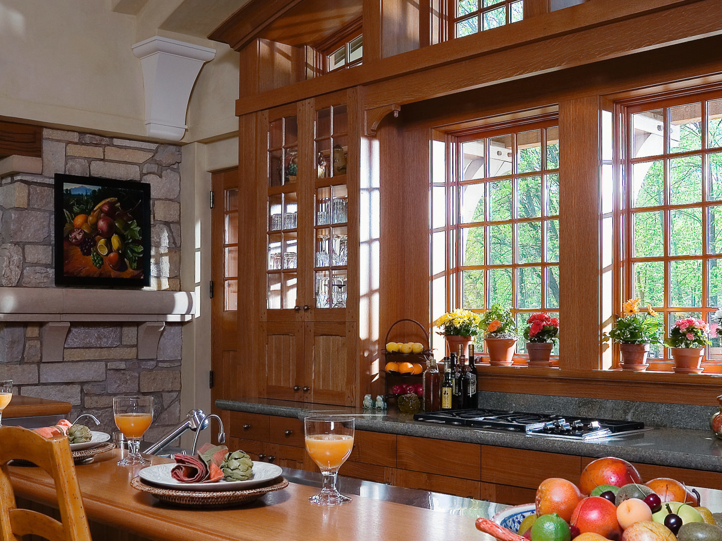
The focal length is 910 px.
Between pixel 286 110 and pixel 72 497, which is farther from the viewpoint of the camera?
pixel 286 110

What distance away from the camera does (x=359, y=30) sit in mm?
5144

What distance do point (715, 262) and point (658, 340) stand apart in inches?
15.2

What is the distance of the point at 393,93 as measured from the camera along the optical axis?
14.6ft

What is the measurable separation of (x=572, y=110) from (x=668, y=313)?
0.96m

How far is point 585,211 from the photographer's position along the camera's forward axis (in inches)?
157

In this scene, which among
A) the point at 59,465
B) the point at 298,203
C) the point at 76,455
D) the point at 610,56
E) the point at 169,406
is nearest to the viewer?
the point at 59,465

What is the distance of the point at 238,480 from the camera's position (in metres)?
1.74

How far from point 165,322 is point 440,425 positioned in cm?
257

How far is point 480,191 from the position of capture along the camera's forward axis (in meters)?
4.62

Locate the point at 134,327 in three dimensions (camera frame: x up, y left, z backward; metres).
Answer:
(-0.36, 1.42, -5.65)

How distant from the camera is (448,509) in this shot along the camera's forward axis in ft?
5.76

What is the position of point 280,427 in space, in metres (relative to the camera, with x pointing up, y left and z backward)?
(-0.80, 0.41, -4.57)

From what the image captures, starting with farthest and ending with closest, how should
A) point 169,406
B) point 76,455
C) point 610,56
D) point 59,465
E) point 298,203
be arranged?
1. point 169,406
2. point 298,203
3. point 610,56
4. point 76,455
5. point 59,465

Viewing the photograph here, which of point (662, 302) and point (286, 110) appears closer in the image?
point (662, 302)

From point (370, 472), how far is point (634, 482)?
8.84 feet

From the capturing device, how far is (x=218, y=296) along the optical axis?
5691mm

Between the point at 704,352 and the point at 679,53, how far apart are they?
47.1 inches

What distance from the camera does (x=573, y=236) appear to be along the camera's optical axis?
13.2 ft

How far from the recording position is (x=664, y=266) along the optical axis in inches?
156

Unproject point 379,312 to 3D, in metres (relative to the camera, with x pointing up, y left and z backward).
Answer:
(-0.21, -0.09, -4.58)

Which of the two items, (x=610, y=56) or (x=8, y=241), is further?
(x=8, y=241)

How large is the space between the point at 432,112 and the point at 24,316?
8.20 ft
